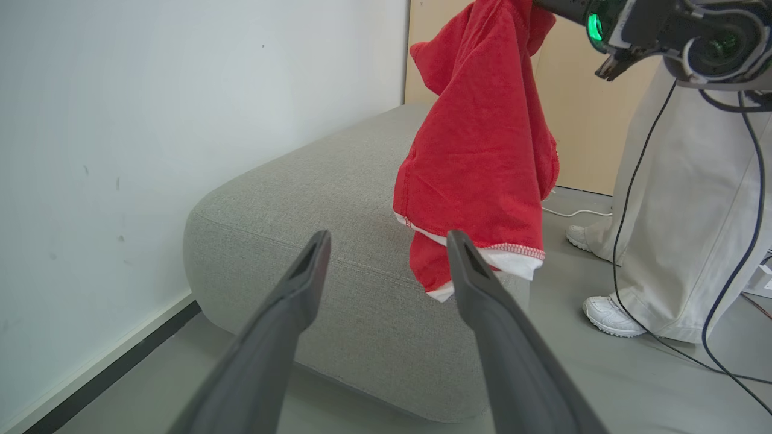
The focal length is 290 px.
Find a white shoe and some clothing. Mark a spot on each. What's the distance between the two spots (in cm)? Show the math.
White shoe: at (607, 315), depth ≈ 73.5 cm
Clothing: at (692, 207), depth ≈ 60.8 cm
Gap across the image ≈ 28.9 cm
Depth gap = 73.5 − 60.8 = 12.7 cm
Total distance = √(gap across the image² + depth gap²) = √(28.9² + 12.7²) = 31.6 cm
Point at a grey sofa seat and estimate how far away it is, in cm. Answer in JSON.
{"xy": [387, 341], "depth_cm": 38.7}
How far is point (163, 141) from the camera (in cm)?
52.5
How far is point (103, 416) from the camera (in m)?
0.469
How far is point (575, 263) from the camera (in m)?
0.981
